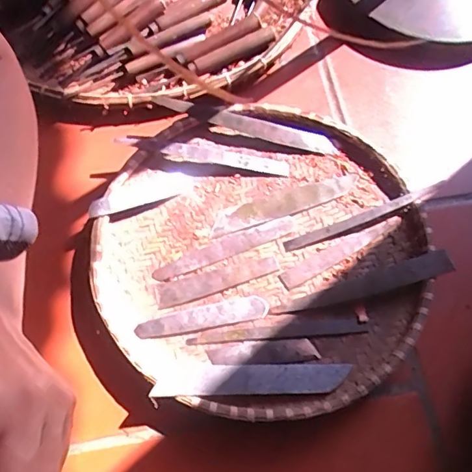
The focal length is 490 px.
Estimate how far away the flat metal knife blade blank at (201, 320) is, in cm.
49.3
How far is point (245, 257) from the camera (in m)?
0.49
